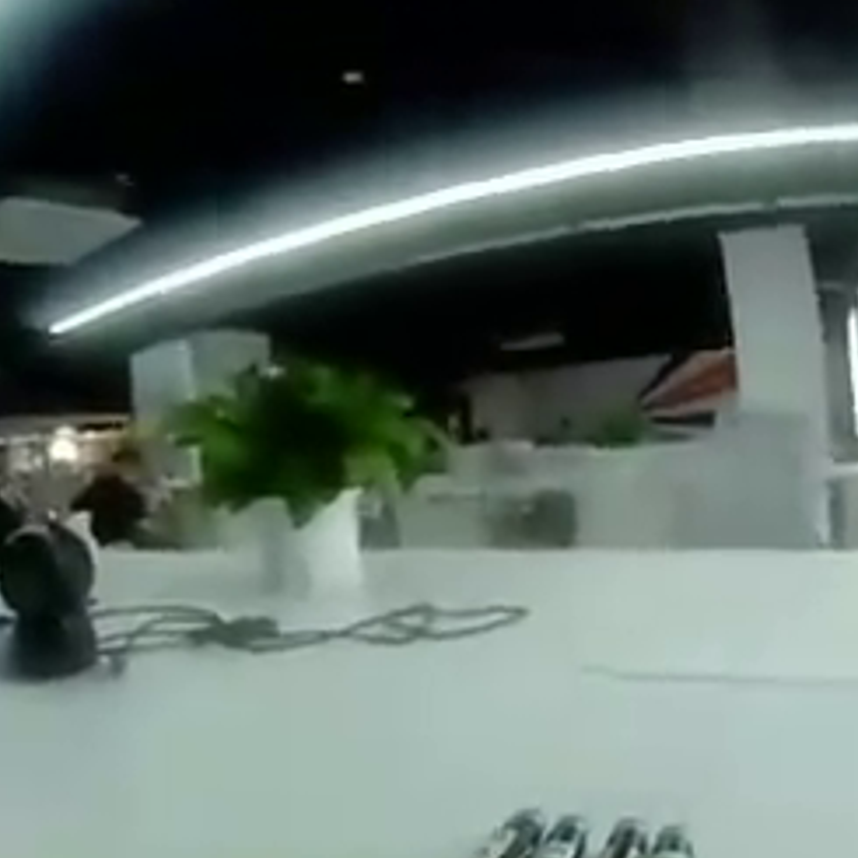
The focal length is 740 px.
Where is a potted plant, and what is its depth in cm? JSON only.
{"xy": [302, 432], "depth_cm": 91.9}
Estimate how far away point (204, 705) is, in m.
0.540
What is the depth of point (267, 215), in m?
4.419
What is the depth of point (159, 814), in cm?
35.6
